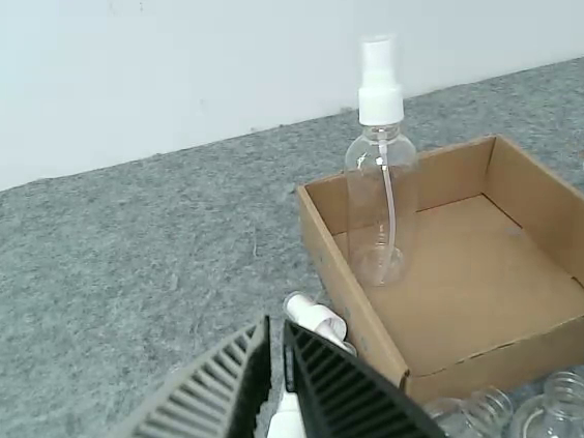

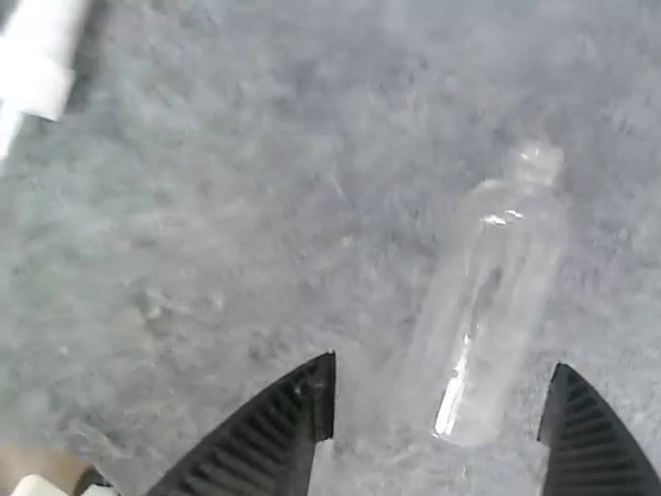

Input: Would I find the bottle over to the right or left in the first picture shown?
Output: Right.
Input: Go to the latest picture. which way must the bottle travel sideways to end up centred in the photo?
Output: Left.
